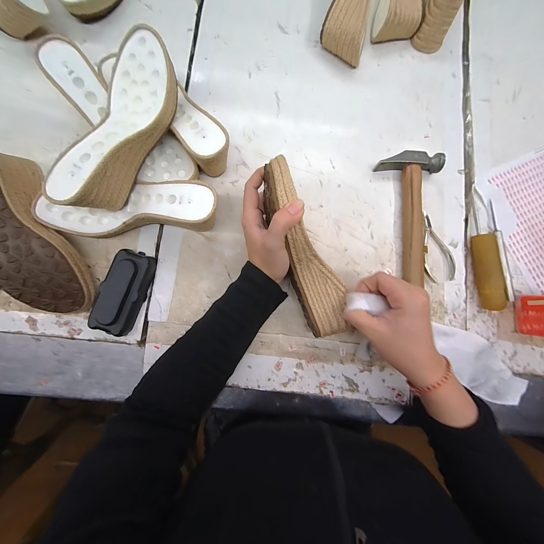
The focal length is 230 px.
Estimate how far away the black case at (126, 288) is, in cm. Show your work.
Endpoints: (139, 252), (108, 334)
Actual size: about 11.4 cm
Apparent size = sqrt((139 - 108)^2 + (334 - 252)^2) = 88 px
Depth = focal length * actual size / apparent size = 230 * 11.4 / 88 = 29.8 cm
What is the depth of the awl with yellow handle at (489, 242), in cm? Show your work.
Endpoints: (474, 187), (491, 311)
Actual size: about 17.5 cm
Apparent size = sqrt((491 - 474)^2 + (311 - 187)^2) = 125 px
Depth = focal length * actual size / apparent size = 230 * 17.5 / 125 = 32.2 cm
